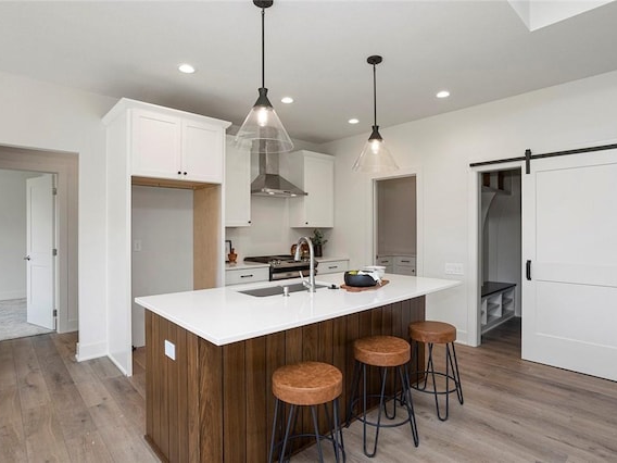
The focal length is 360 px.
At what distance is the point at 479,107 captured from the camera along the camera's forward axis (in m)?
3.95

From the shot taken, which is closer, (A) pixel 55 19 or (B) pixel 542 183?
(A) pixel 55 19

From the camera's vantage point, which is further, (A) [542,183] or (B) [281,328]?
(A) [542,183]

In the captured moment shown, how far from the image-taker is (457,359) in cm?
364

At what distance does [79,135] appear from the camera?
143 inches

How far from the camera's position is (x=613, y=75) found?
3.11 m

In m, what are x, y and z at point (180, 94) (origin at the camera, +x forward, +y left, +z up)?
(3.68, 1.30, 1.40)

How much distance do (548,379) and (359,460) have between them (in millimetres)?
2148

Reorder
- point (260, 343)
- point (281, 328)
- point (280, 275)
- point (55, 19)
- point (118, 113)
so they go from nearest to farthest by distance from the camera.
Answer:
point (281, 328), point (260, 343), point (55, 19), point (118, 113), point (280, 275)

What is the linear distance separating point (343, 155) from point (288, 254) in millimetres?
1724

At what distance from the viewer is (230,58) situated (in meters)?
2.90

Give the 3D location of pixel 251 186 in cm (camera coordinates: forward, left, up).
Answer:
(479, 76, 60)

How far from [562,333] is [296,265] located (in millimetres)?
2940

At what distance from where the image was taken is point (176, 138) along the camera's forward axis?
11.6ft

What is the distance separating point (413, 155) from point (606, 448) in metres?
3.35

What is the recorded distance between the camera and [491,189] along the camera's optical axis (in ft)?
15.7

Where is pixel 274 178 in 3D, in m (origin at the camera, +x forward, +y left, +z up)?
(4.98, 0.47, 0.73)

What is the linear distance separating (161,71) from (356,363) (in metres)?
2.90

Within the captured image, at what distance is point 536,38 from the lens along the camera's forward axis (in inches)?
101

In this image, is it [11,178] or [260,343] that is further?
[11,178]

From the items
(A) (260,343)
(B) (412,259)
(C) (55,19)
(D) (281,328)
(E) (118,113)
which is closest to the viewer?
(D) (281,328)

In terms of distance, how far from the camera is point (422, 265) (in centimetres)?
450

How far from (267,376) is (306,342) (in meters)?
0.32
